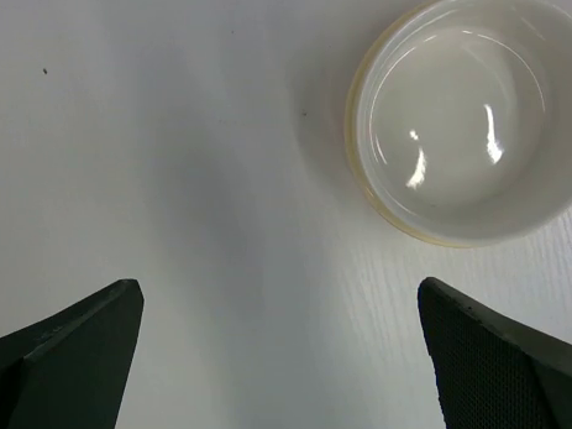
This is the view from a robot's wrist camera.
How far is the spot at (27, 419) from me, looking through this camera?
roughly 0.082 metres
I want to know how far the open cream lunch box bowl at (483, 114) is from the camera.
roughly 0.253 metres
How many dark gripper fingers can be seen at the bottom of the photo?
Two dark gripper fingers can be seen.
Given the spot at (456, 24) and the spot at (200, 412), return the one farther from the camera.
the spot at (200, 412)
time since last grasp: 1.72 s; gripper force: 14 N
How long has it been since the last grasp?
1.72 s
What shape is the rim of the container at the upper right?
The rim is round.
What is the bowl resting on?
The bowl is resting on a pale, whitish-grey surface.
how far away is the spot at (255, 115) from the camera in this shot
roughly 0.270 metres
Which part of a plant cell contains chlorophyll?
The chloroplasts
